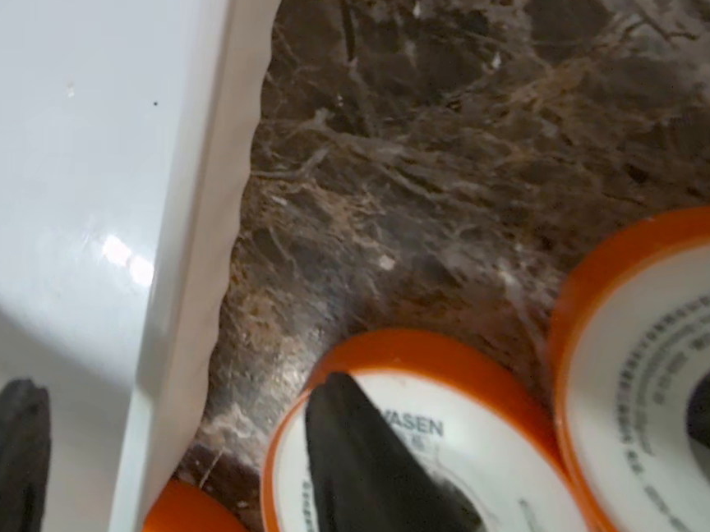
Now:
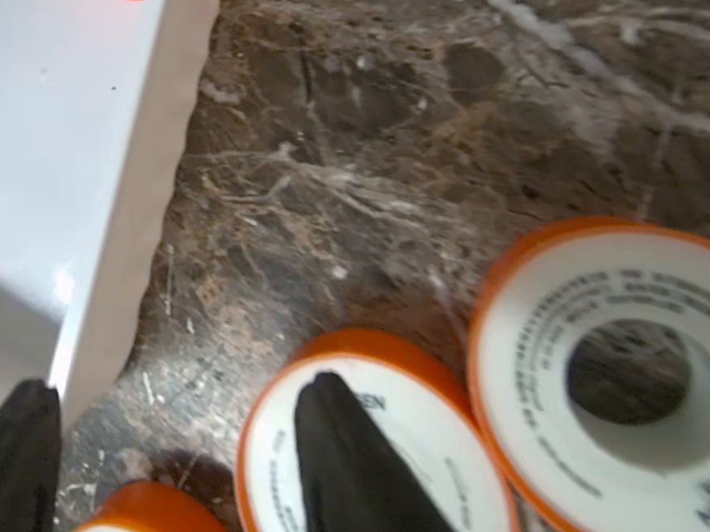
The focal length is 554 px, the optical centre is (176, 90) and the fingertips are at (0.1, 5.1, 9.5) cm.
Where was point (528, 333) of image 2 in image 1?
[637, 359]
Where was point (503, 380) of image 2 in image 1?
[600, 414]
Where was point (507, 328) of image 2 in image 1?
[608, 351]
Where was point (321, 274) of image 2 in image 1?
[364, 264]
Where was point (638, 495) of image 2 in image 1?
out of view
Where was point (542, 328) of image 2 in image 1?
[658, 354]
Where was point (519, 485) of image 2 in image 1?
out of view
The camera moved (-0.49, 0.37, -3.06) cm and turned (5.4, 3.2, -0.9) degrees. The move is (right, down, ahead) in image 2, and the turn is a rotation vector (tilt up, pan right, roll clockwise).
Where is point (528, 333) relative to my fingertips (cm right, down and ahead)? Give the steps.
Same point in image 1: (637, 359)
Lens distortion: small
Without the rotation = (637, 359) rotated by (-5.4, -3.2, 0.9) degrees = (604, 420)
Parallax in y = 420 - 333 = 87 px
Pixels from centre = 420 - 90 = 330 px
Depth = (focal length * move down - pixels from centre * move ahead) / parallax = (554 * 0.37 - 330 * (-3.06)) / 87 = (204.98 - (-1009.8)) / 87 = 1214.78 / 87 = 14.0 cm
Right of the camera ≈ 8.9 cm
Down from the camera ≈ 5.8 cm
From the fingertips = (right, down, depth) - fingertips = (8.9, 5.8, 14.0) - (0.1, 5.1, 9.5) = (8.8, 0.7, 4.5) cm
Between the fingers? no
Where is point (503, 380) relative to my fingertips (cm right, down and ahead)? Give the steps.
Same point in image 1: (600, 414)
Lens distortion: small
Without the rotation = (600, 414) rotated by (-5.4, -3.2, 0.9) degrees = (571, 480)
Parallax in y = 480 - 380 = 100 px
Pixels from centre = 480 - 90 = 390 px
Depth = (focal length * move down - pixels from centre * move ahead) / parallax = (554 * 0.37 - 390 * (-3.06)) / 100 = (204.98 - (-1193.4)) / 100 = 1398.38 / 100 = 14.0 cm
Right of the camera ≈ 8.3 cm
Down from the camera ≈ 6.9 cm
From the fingertips = (right, down, depth) - fingertips = (8.3, 6.9, 14.0) - (0.1, 5.1, 9.5) = (8.2, 1.8, 4.5) cm
Between the fingers? no
